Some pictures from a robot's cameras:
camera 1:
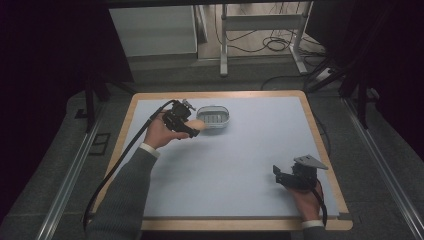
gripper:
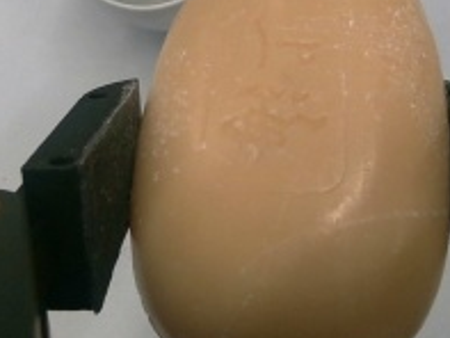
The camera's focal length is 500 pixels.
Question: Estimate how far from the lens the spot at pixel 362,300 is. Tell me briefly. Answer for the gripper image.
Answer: The spot at pixel 362,300 appears at a camera distance of 0.074 m.

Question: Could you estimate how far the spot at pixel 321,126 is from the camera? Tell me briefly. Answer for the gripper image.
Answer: Relative to the camera, the spot at pixel 321,126 sits at a depth of 0.077 m.

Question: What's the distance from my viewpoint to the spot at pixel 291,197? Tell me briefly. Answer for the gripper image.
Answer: The distance between the lens and the spot at pixel 291,197 is 0.074 m.

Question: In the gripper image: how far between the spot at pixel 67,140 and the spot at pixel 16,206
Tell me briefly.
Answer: distance from the spot at pixel 67,140 to the spot at pixel 16,206 is roughly 0.012 m

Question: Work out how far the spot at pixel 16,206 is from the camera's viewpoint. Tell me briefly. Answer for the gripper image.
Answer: The spot at pixel 16,206 has a depth from the camera of 0.076 m.

